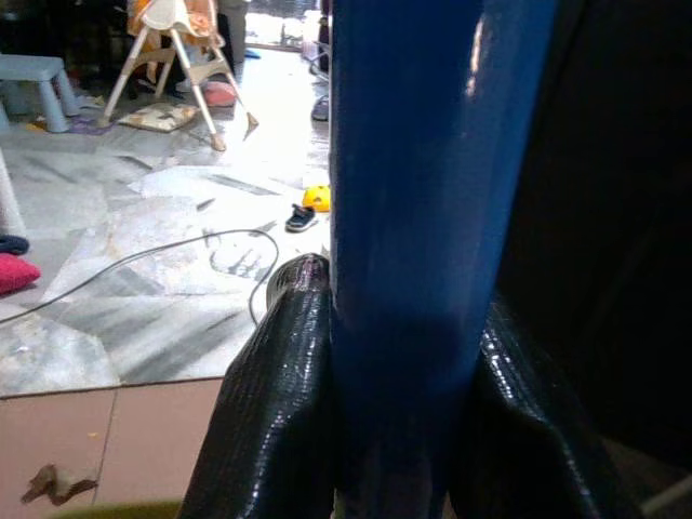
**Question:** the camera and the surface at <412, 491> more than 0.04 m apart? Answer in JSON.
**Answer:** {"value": true}

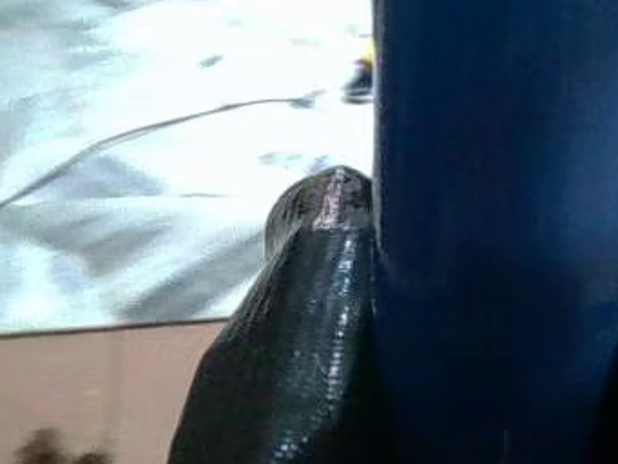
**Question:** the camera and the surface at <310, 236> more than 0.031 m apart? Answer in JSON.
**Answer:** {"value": true}

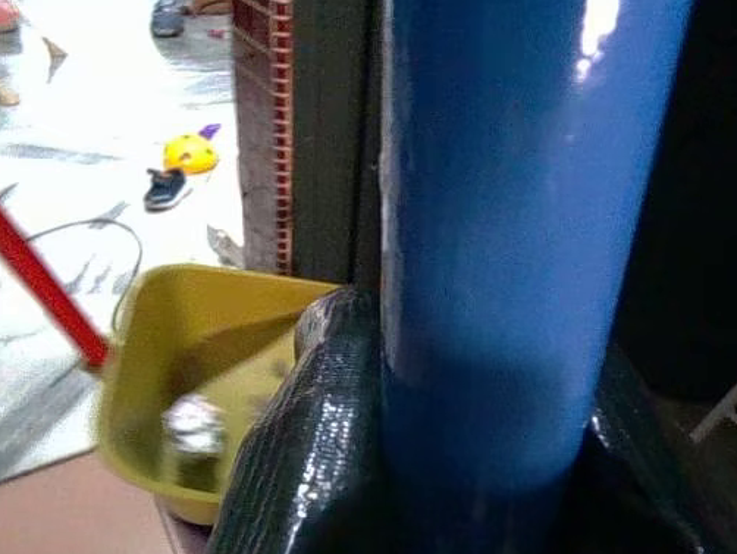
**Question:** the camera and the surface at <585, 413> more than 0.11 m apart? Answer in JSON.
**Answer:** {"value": false}

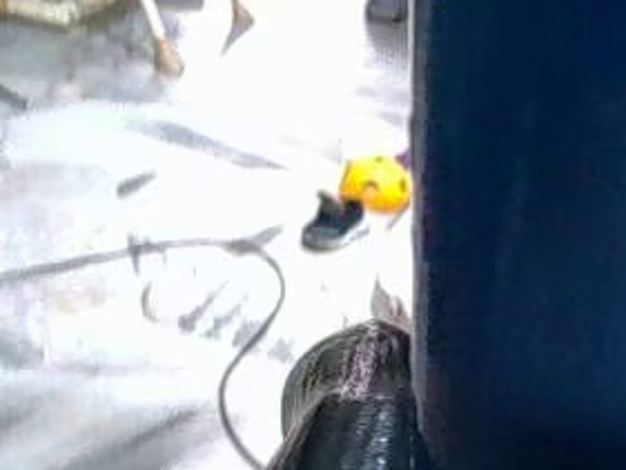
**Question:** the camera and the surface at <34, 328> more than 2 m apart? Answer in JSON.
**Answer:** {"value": false}

